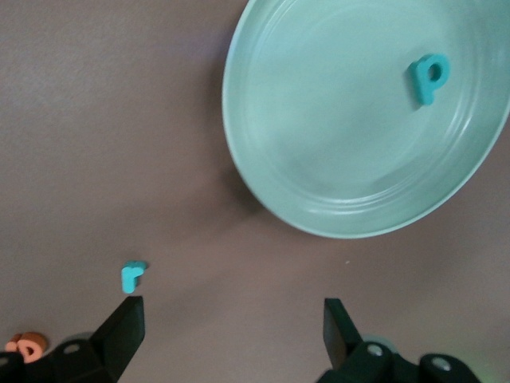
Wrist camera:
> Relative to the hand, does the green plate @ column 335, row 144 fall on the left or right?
right
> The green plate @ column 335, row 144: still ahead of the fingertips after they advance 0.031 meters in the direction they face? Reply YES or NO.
YES
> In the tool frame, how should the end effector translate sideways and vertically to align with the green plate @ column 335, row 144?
right by 0.070 meters and up by 0.088 meters
